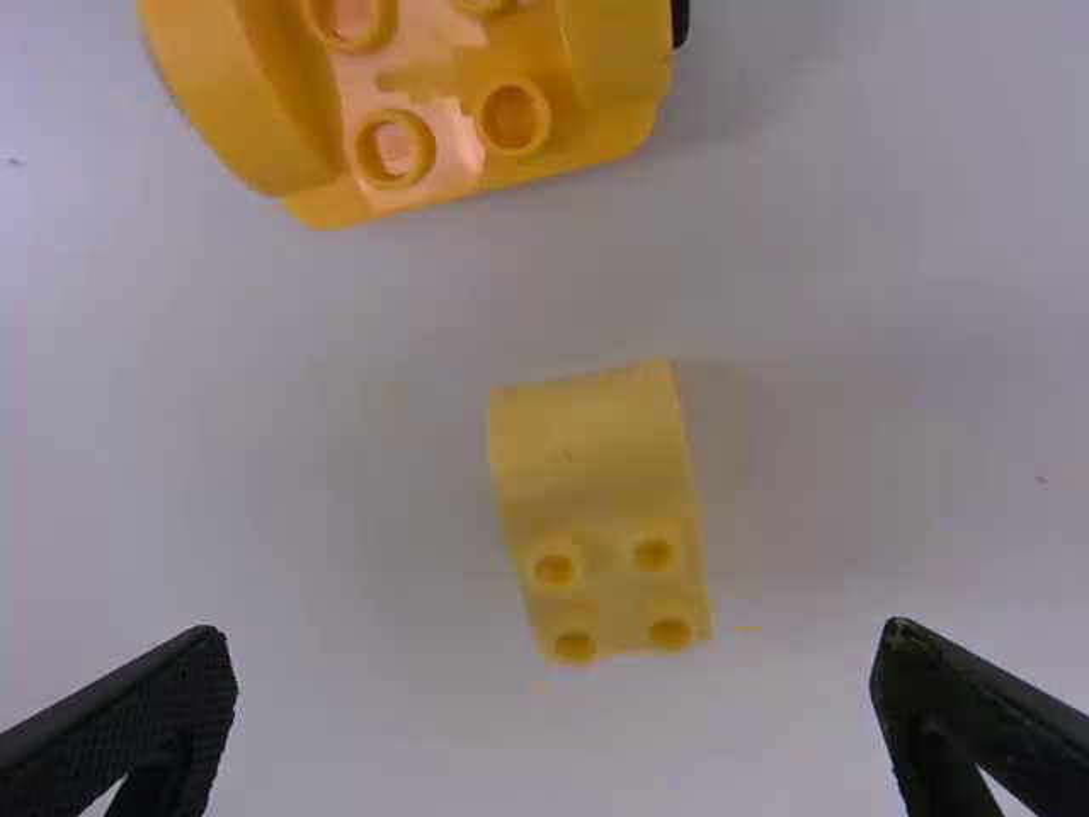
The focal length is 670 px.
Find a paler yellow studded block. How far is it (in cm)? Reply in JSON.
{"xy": [587, 451], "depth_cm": 10.6}
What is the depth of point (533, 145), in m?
0.081
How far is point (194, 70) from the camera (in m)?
0.072
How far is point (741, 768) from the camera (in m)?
0.162
